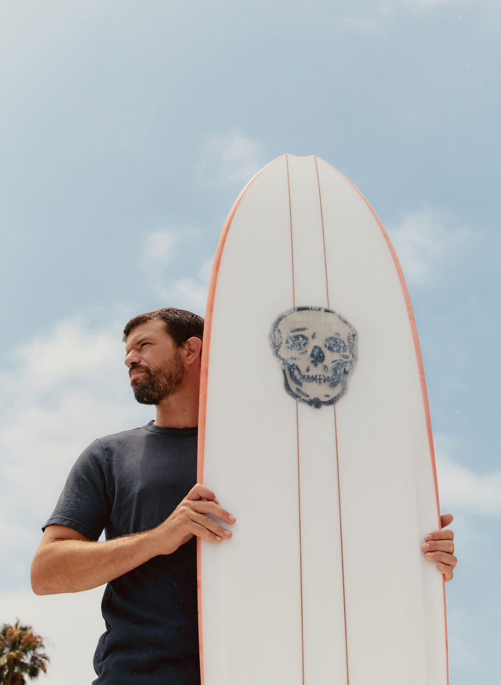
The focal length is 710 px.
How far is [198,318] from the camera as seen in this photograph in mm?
2552

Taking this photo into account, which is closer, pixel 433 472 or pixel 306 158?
pixel 433 472

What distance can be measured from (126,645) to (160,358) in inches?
35.6

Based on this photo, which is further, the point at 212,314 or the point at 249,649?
the point at 212,314

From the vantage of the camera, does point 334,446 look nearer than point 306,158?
Yes

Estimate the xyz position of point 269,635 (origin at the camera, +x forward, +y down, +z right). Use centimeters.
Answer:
(194, 80, 5)

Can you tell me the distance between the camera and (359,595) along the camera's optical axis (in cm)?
202

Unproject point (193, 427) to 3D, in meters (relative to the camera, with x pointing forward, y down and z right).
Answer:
(2.27, 0.27, -0.18)

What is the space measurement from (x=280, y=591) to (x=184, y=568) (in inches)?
10.9

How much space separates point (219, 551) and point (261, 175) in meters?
1.44

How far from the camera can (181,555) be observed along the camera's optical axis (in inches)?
78.4

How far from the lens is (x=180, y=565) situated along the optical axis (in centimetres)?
198

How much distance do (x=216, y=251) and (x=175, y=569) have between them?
3.52 feet

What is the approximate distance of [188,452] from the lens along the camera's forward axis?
2.15m

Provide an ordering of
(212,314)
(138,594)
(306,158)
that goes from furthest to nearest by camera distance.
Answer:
(306,158)
(212,314)
(138,594)

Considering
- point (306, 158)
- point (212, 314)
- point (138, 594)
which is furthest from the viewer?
point (306, 158)

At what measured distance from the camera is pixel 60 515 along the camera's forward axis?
2000 mm

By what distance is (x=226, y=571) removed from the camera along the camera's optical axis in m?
1.95

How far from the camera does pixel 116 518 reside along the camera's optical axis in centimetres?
203

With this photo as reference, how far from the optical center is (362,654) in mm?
1968

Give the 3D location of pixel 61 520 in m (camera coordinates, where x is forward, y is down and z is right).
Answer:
(1.99, 0.50, -0.53)

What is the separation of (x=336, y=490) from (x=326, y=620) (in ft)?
1.20

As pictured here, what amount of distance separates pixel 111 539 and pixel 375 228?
147 cm
